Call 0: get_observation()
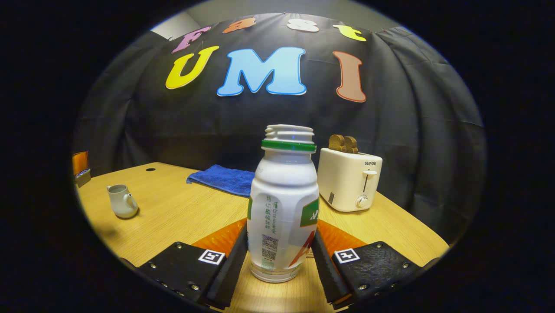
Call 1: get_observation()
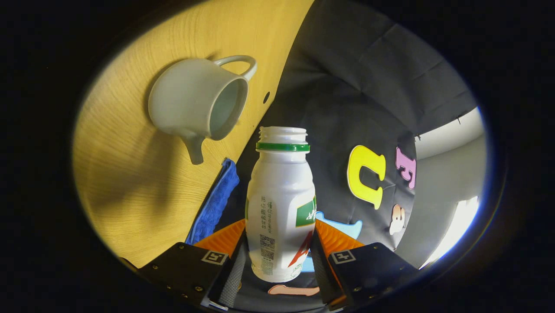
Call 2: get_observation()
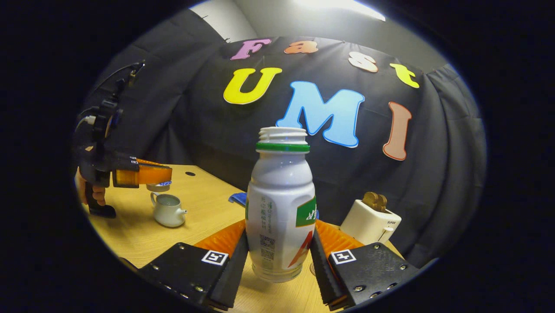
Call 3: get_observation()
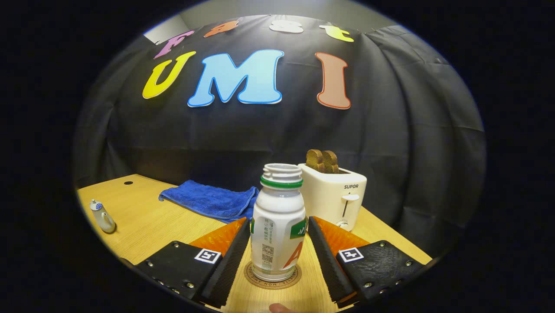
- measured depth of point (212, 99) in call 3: 16.0 inches.
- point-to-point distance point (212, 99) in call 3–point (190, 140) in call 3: 7.4 inches.
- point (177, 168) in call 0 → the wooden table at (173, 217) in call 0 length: 17.9 inches.
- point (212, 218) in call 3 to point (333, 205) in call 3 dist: 12.2 inches.
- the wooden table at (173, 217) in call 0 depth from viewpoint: 8.5 inches.
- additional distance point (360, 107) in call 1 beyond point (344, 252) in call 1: 21.0 inches.
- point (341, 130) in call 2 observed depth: 19.8 inches.
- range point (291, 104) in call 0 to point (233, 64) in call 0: 13.1 inches.
